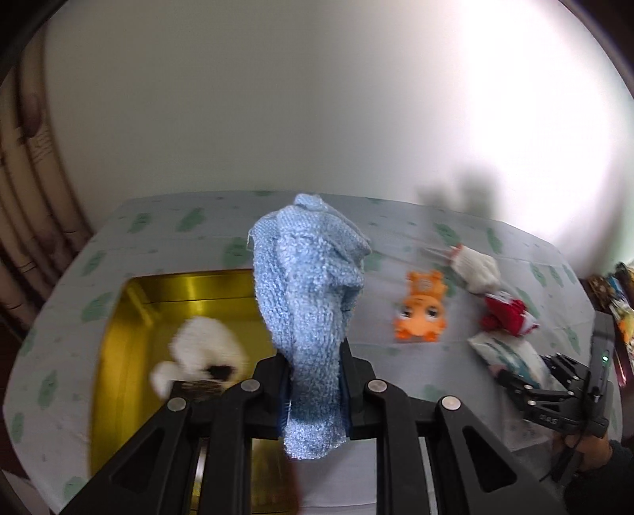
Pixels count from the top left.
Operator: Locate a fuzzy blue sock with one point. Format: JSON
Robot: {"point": [312, 317]}
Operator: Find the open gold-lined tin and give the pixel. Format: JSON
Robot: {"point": [131, 317]}
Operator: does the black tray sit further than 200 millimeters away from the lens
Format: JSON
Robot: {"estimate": null}
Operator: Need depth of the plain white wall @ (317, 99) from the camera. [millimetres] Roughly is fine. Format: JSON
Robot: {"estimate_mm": 316}
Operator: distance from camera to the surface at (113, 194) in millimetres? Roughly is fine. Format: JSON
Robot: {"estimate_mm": 443}
